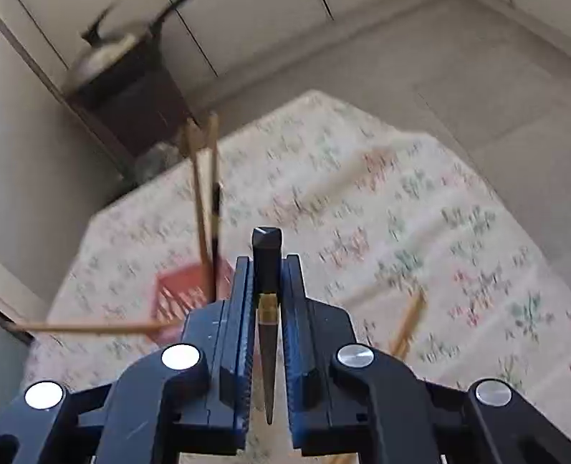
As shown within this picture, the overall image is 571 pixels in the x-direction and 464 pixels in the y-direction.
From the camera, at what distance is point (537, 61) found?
33.95 inches

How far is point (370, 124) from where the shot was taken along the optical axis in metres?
0.578

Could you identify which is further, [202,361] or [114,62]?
[114,62]

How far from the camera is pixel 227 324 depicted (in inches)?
3.87

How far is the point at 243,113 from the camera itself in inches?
50.26

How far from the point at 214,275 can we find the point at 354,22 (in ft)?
3.818

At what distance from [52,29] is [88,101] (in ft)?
1.173

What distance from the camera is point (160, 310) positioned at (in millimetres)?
376

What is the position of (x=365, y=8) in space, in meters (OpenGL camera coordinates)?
(0.257, 0.682, -1.227)

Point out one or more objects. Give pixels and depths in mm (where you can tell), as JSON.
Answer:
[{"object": "red holder", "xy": [181, 299]}, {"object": "black chopstick", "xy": [267, 263], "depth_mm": 120}]

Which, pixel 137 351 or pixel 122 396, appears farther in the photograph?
pixel 137 351

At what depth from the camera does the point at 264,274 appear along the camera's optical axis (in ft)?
0.395

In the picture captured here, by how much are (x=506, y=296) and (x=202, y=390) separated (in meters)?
0.325

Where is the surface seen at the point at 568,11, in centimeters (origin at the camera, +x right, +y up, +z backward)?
(58.3, 41.7, -67.4)

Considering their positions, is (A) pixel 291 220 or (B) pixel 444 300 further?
(A) pixel 291 220

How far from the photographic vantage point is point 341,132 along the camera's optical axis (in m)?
0.559

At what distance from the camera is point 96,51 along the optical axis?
96.3 cm

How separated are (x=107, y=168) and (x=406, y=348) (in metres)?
1.135
